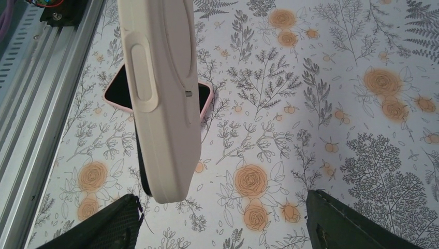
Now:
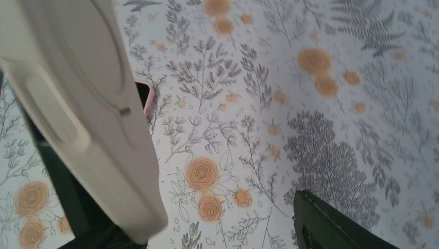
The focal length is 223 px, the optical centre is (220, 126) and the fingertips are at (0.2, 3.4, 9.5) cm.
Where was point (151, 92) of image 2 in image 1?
[211, 94]
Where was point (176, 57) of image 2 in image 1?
[237, 64]
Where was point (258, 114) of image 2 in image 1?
[315, 130]
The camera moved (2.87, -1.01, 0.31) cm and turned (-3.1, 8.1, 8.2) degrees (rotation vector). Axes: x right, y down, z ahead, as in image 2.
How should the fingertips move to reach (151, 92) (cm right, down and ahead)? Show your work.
In image 1: (211, 94)
Lens distortion: small
Corrected for the turn = (211, 94) rotated by (3.1, -8.1, -8.2) degrees = (173, 85)
Parallax in x = 173 - 151 = 22 px
Pixels from centre = 173 - 220 = -47 px
Depth = (focal length * move right - pixels from centre * move ahead) / parallax = (223 * 2.87 - (-47) * 0.31) / 22 = (640.01 - (-14.57)) / 22 = 654.58 / 22 = 29.8 cm
Right of the camera = (x - centre x) * depth / focal length = (151 - 220) * 29.8 / 223 = -9.2 cm
Down from the camera = (y - centre y) * depth / focal length = (92 - 126) * 29.8 / 223 = -4.5 cm
From the fingertips = (right, down, depth) - fingertips = (-9.2, -4.5, 29.8) - (0.2, 3.4, 9.5) = (-9.4, -7.9, 20.3) cm
Would closing now pinch that exact spot? no
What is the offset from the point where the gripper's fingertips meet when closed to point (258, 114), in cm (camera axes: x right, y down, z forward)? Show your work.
In image 1: (315, 130)
Lens distortion: small
Corrected for the turn = (315, 130) rotated by (3.1, -8.1, -8.2) degrees = (279, 107)
Parallax in x = 279 - 258 = 21 px
Pixels from centre = 279 - 220 = 59 px
Depth = (focal length * move right - pixels from centre * move ahead) / parallax = (223 * 2.87 - 59 * 0.31) / 21 = (640.01 - 18.29) / 21 = 621.72 / 21 = 29.6 cm
Right of the camera = (x - centre x) * depth / focal length = (258 - 220) * 29.6 / 223 = 5.0 cm
Down from the camera = (y - centre y) * depth / focal length = (114 - 126) * 29.6 / 223 = -1.6 cm
From the fingertips = (right, down, depth) - fingertips = (5.0, -1.6, 29.6) - (0.2, 3.4, 9.5) = (4.8, -5.0, 20.1) cm
Would closing now pinch that exact spot? no
